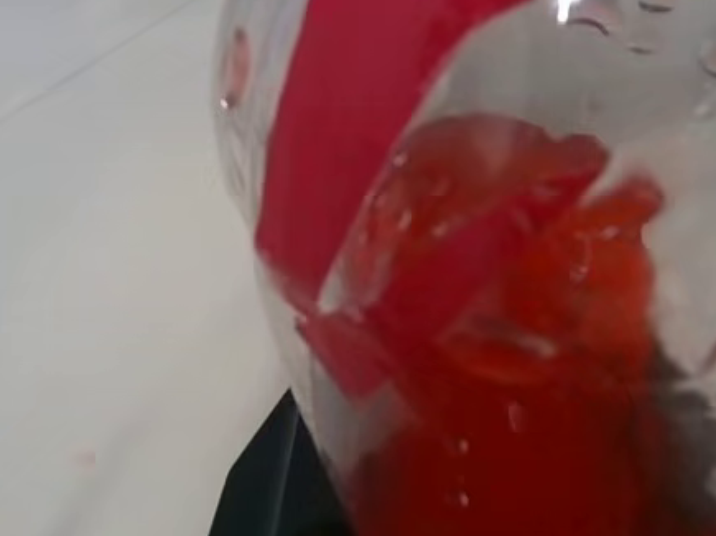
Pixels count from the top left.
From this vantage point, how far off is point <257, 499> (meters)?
0.065 meters
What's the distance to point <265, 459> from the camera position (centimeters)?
7.0 centimeters
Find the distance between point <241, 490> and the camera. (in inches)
2.6 inches
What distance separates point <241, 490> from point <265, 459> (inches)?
0.2 inches
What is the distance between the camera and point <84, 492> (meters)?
0.144 meters
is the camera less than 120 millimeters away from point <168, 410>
no
